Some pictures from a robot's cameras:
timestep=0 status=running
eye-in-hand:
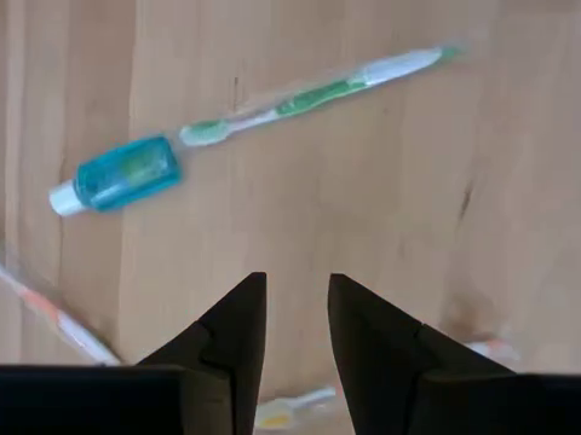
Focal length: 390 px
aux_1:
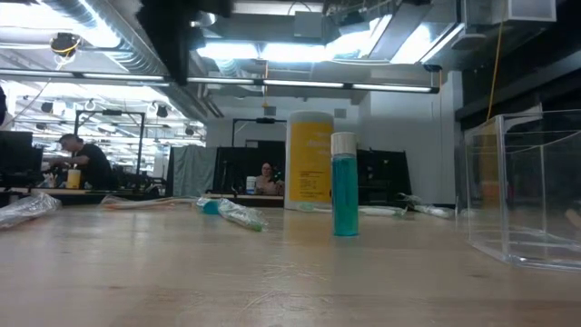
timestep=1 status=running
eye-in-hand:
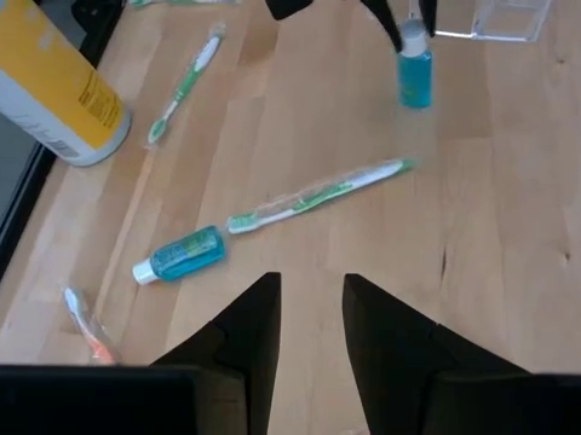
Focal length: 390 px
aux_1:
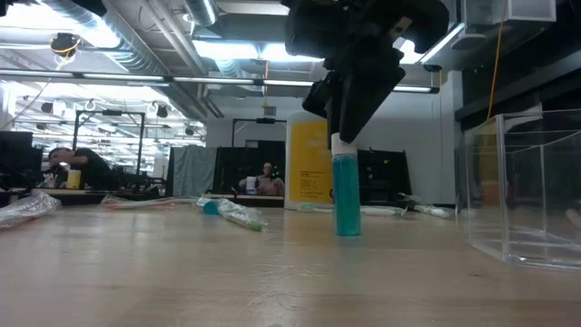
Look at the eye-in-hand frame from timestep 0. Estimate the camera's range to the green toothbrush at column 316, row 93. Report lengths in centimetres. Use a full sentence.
In camera coordinates, the green toothbrush at column 316, row 93 has a depth of 26.0cm.
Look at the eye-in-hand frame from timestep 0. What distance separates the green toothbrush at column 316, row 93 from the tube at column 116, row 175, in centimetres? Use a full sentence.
The tube at column 116, row 175 lies at a distance from the green toothbrush at column 316, row 93 of about 14.4cm.
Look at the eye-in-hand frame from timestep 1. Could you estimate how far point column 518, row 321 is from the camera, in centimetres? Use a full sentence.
In camera coordinates, point column 518, row 321 has a depth of 29.4cm.
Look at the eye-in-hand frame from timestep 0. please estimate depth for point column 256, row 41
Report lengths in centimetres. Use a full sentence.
From the look of it, point column 256, row 41 is 26.2cm from the camera.
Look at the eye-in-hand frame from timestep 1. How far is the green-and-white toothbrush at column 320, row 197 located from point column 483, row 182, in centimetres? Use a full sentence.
The actual distance between the green-and-white toothbrush at column 320, row 197 and point column 483, row 182 is close to 14.4cm.
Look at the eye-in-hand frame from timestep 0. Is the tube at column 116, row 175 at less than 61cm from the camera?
yes
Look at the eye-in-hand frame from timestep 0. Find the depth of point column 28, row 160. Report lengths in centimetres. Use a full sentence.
The camera sees point column 28, row 160 at a depth of 27.3cm.
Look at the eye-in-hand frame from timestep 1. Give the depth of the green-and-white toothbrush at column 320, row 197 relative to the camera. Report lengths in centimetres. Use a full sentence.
The z-distance from the camera to the green-and-white toothbrush at column 320, row 197 is 37.7cm.
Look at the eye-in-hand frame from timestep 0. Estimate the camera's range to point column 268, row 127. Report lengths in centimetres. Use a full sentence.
Point column 268, row 127 lies at roughly 26.9cm from the camera.
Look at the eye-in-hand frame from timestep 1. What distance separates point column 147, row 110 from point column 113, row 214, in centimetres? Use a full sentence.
The 3D distance between point column 147, row 110 and point column 113, row 214 comes to 15.3cm.
